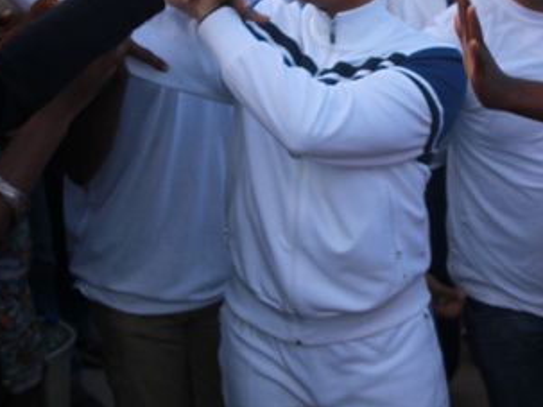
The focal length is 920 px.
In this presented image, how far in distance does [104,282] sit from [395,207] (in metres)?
0.86

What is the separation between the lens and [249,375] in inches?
94.8

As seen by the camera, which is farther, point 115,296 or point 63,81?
point 115,296

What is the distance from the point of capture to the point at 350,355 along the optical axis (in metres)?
2.31

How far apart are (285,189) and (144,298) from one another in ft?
1.95

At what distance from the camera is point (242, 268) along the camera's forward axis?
240 cm

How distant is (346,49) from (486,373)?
1186 millimetres

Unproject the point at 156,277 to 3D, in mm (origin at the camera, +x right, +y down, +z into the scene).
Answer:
(-299, 191, 2599)

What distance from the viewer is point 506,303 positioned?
2.77m

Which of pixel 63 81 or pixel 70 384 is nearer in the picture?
pixel 63 81

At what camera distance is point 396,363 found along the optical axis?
91.6 inches

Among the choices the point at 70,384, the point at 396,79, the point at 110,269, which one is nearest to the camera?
the point at 396,79

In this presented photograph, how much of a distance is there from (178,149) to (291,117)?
0.64 meters

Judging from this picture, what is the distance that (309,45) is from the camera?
2.33 metres

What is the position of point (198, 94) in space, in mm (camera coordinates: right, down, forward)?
(-180, -276, 2353)

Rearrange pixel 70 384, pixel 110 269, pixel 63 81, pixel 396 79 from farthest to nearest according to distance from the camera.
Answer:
pixel 70 384 > pixel 110 269 > pixel 396 79 > pixel 63 81

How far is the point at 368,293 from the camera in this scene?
227 centimetres

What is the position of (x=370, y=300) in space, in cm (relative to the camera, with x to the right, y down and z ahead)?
(24, 23, 227)

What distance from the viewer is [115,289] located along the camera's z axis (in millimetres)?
2641

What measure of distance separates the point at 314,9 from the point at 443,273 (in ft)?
5.83

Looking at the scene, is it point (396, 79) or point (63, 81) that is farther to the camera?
point (396, 79)

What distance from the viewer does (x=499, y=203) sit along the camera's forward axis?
8.96ft

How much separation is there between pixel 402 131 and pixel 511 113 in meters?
0.50
